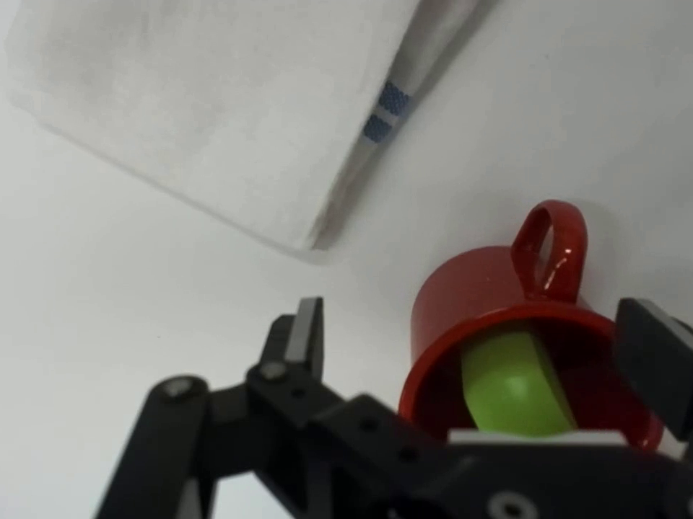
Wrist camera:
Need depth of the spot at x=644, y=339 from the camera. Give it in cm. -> Approximately 13.9 cm.
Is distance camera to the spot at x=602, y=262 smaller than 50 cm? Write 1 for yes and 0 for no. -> 1
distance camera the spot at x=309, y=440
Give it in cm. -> 9.8 cm or so.
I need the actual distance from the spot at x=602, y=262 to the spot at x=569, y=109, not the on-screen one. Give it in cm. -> About 7.1 cm apart.
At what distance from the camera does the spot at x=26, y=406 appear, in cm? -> Maybe 29.8 cm.
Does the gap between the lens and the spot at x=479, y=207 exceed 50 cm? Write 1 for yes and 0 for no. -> 0
